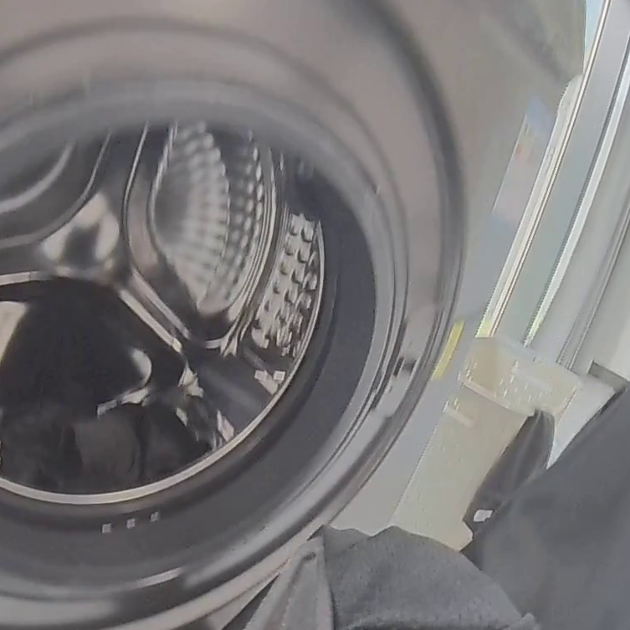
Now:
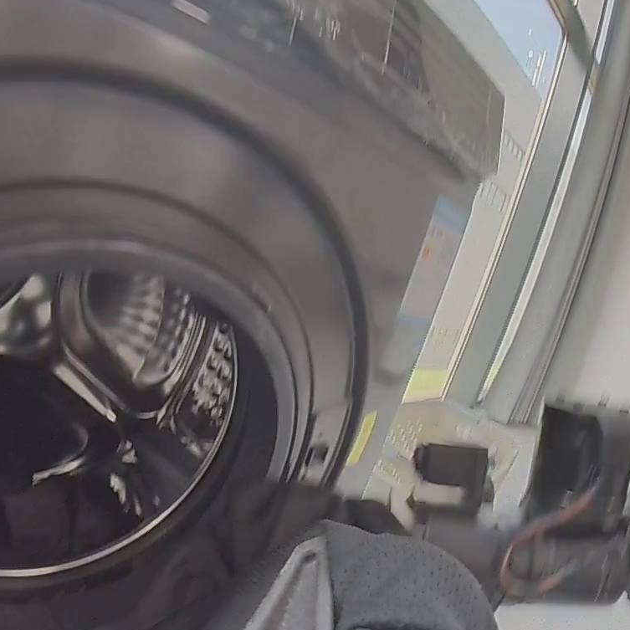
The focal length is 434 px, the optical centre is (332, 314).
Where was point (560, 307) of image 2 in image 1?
[609, 252]
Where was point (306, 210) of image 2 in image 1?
[417, 84]
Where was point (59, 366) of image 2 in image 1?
[124, 289]
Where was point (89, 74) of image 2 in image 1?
out of view
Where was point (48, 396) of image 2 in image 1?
[113, 321]
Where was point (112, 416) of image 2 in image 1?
[177, 344]
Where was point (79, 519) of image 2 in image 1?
[150, 445]
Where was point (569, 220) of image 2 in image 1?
[619, 162]
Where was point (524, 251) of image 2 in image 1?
[573, 193]
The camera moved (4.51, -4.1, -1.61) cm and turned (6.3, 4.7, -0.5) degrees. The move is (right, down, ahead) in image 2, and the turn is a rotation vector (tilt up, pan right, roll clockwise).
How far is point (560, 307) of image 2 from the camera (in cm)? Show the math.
In image 1: (609, 252)
Lens distortion: too large to triangulate
Depth ≈ 204.1 cm
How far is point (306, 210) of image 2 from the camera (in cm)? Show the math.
In image 1: (417, 84)
Lens distortion: too large to triangulate
Depth ≈ 25.8 cm
